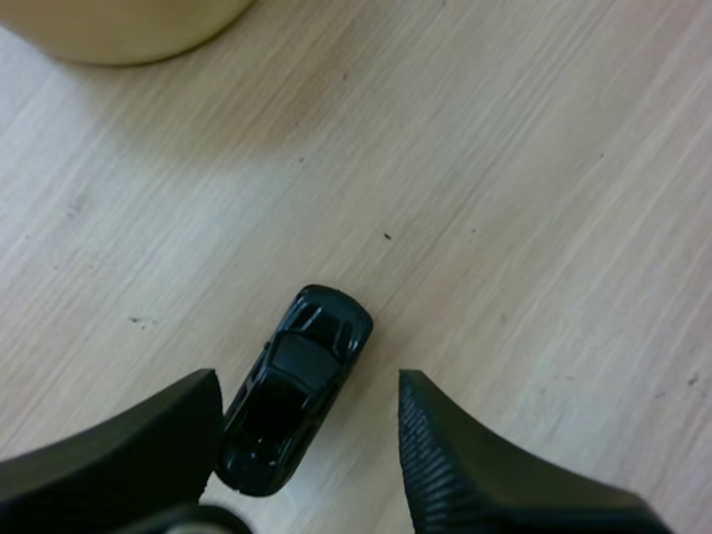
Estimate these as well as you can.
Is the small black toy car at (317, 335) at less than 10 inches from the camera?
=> yes
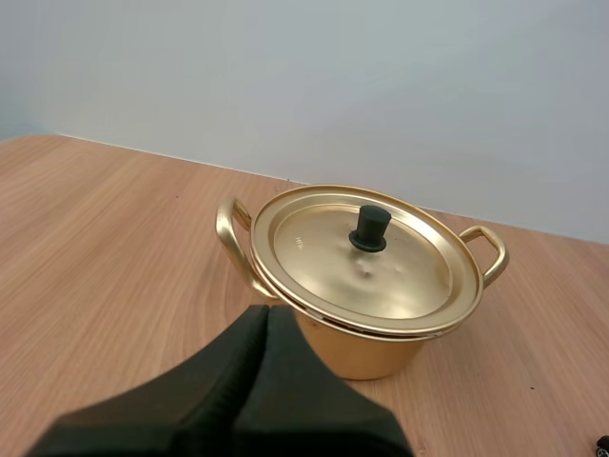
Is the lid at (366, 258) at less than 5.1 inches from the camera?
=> no
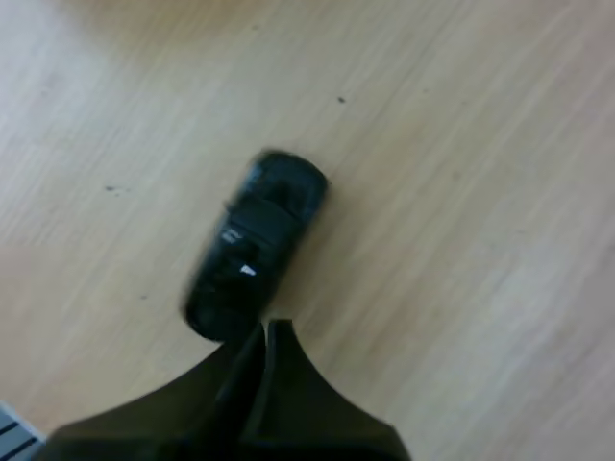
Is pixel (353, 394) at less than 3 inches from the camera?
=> no
